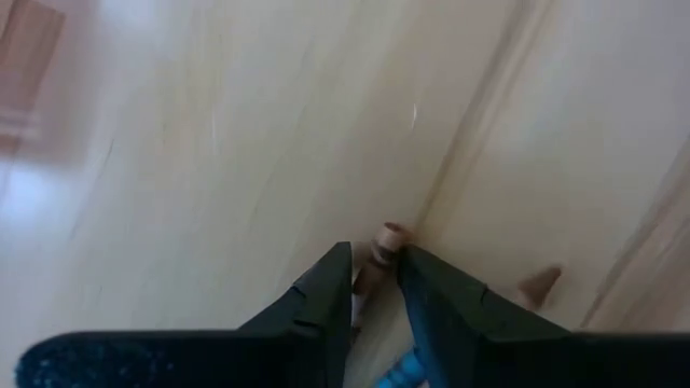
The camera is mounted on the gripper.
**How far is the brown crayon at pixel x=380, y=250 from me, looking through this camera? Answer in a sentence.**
The estimated depth of the brown crayon at pixel x=380, y=250 from the camera is 3.8 inches.

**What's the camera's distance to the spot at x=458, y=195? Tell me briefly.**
The depth at the spot at x=458, y=195 is 3.7 inches.

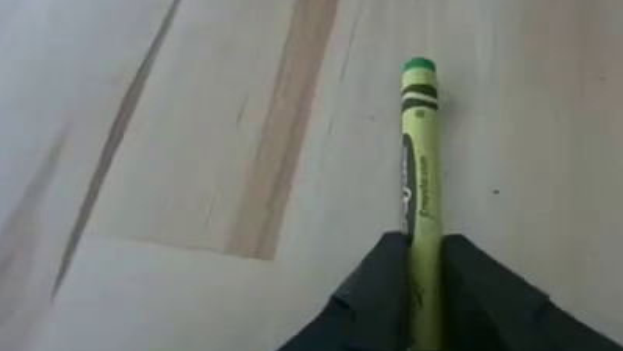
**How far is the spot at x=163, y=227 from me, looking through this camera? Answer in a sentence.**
The estimated depth of the spot at x=163, y=227 from the camera is 3.7 inches.

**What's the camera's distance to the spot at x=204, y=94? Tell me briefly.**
The depth at the spot at x=204, y=94 is 4.2 inches.

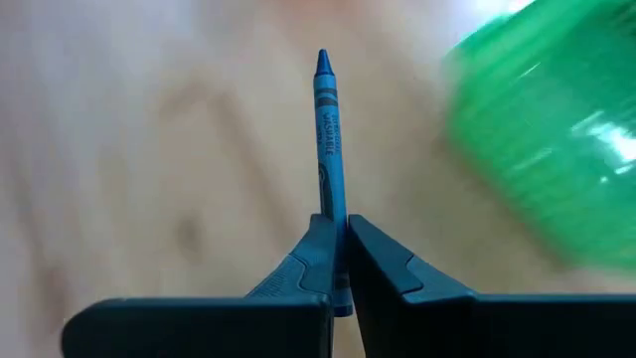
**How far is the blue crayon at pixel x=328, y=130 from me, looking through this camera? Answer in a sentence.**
The estimated depth of the blue crayon at pixel x=328, y=130 from the camera is 4.2 inches.

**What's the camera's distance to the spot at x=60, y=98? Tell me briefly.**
The depth at the spot at x=60, y=98 is 7.3 inches.

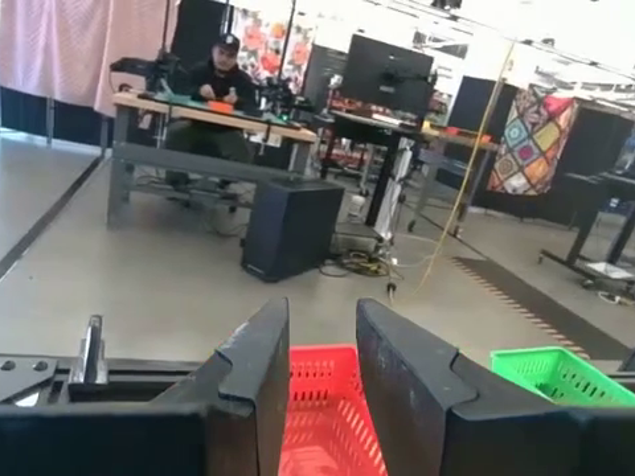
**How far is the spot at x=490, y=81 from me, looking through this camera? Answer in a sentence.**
The estimated depth of the spot at x=490, y=81 from the camera is 194.2 inches.

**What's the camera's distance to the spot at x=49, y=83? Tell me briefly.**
The depth at the spot at x=49, y=83 is 135.1 inches.

